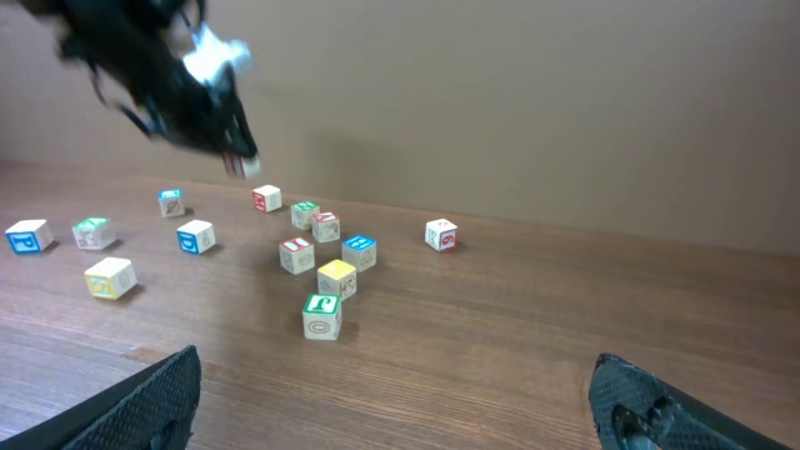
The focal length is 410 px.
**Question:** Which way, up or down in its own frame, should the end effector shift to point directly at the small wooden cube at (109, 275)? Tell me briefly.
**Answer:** It's down in the gripper's frame.

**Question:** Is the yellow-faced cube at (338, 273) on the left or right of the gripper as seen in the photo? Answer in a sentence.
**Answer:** From the hand's current position, the yellow-faced cube at (338, 273) is to the left.

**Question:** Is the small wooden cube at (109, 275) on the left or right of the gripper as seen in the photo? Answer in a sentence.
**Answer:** From the hand's current position, the small wooden cube at (109, 275) is to the left.

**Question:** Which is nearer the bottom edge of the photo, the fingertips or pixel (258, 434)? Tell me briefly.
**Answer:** Pixel (258, 434) is nearer the bottom of the photo than the fingertips.

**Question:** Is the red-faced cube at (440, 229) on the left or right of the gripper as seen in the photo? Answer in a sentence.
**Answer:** From the hand's current position, the red-faced cube at (440, 229) is to the right.

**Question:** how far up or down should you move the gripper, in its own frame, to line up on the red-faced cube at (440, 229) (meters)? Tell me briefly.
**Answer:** Move 0.150 meters down.

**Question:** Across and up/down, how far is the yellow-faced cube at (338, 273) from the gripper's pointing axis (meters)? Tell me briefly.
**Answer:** It's 0.061 meters to the left and 0.147 meters down.

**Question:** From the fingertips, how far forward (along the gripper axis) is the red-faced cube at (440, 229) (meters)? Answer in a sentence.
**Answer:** Along where the gripper points, the separation between its tips and the red-faced cube at (440, 229) is 0.397 meters.

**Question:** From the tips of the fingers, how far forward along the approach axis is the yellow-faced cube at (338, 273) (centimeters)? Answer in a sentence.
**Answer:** The approach-axis offset between the TCP and the yellow-faced cube at (338, 273) is 28.5 centimeters.

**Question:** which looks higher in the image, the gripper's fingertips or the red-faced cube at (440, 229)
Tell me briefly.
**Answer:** In the image, the red-faced cube at (440, 229) appears higher than the gripper's fingertips.

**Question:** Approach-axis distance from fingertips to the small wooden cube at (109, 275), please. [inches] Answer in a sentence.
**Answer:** Depth-wise, along the approach, the small wooden cube at (109, 275) lies in front of the fingers by 10.6 inches.

